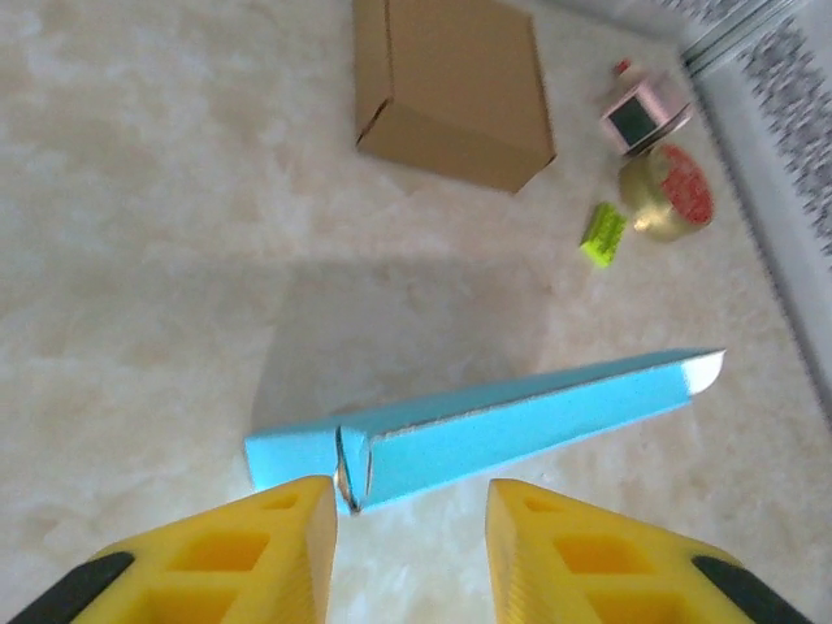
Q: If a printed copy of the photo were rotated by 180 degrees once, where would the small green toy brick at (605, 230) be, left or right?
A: left
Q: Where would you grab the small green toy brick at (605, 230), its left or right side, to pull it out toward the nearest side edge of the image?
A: right
